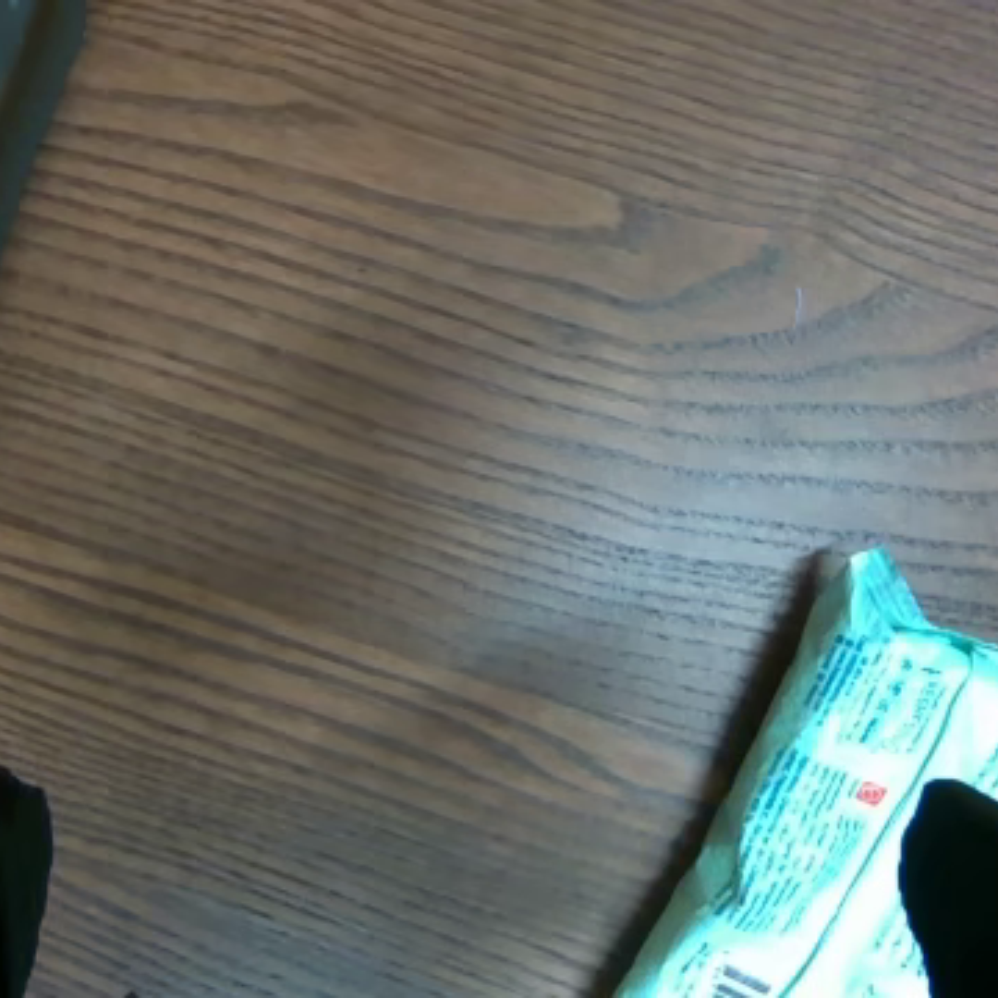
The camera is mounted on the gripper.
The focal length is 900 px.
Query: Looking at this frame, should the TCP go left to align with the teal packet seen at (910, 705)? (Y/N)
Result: N
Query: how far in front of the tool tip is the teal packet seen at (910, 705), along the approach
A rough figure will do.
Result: About 8 centimetres.
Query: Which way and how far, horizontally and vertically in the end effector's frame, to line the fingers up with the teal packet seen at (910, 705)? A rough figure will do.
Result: Right by 9 centimetres / down by 5 centimetres.
